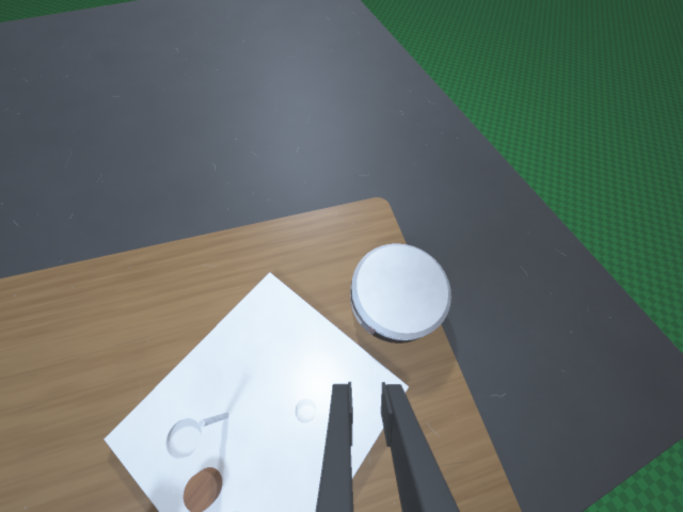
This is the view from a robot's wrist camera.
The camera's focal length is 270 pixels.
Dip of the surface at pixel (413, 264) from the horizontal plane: 0°
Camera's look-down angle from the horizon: 65°
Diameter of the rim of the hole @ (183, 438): 1.0 in
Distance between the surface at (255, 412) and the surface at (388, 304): 5.2 in
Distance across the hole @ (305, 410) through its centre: 0.7 in
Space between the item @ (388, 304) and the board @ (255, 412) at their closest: 0.6 in
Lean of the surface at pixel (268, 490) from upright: 90°
